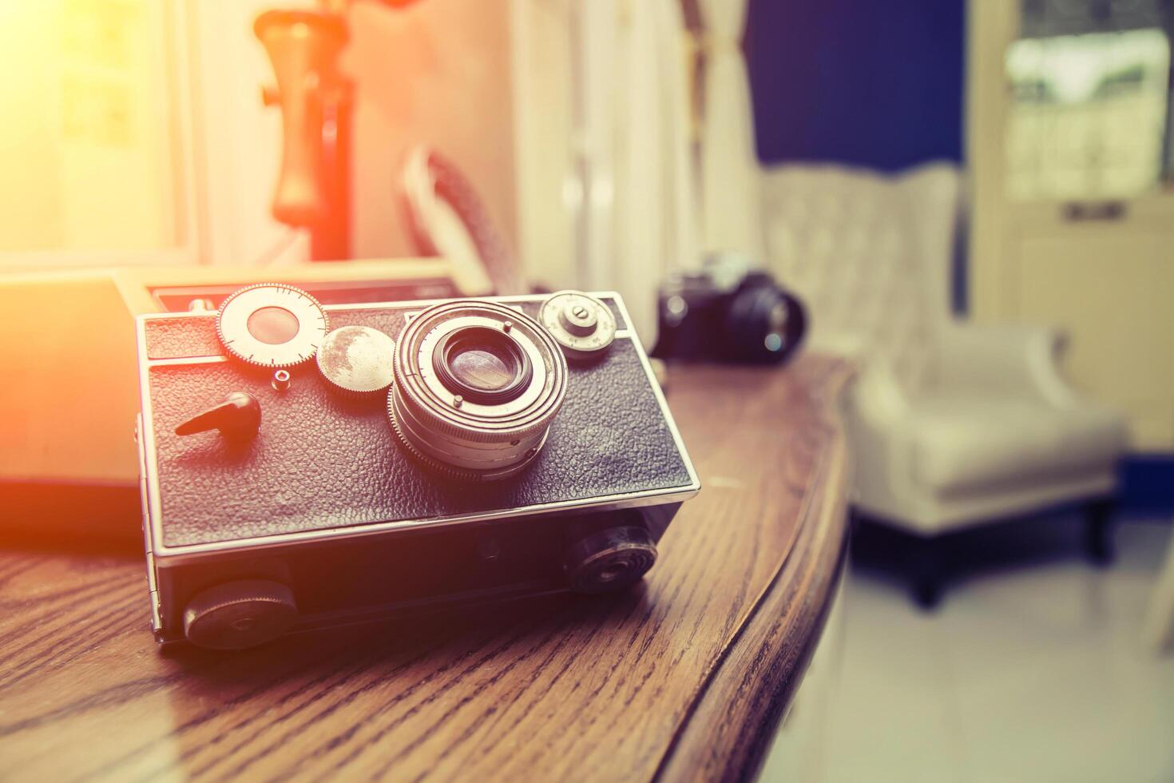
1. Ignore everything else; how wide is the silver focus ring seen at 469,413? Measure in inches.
Just about 1.6 inches.
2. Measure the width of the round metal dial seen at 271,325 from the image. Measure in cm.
Best guess: 2.8 centimeters.
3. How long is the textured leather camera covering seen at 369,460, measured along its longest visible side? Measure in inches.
Around 5.0 inches, longest side.
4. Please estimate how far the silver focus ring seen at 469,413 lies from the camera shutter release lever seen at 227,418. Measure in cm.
It's about 5.6 centimeters.
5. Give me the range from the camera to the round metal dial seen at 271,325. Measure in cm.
It's roughly 25.5 centimeters from the lens.
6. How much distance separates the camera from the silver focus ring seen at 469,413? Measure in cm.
Roughly 23.8 centimeters.
